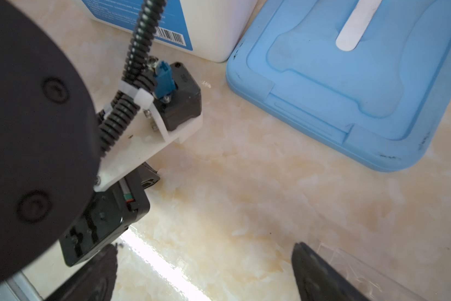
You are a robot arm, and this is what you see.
**Are the robot's fingers to the left of the blue lid near (367, 98)?
A) No
B) Yes**
B) Yes

**To put the blue lid near (367, 98) at the white storage bin near (208, 10), which way in the frame must it move? Pick up or down.
A) up
B) down**
A) up

**in the image, relative to the blue lid near (367, 98), is the white storage bin near (208, 10) left or right?
A) right
B) left**
B) left

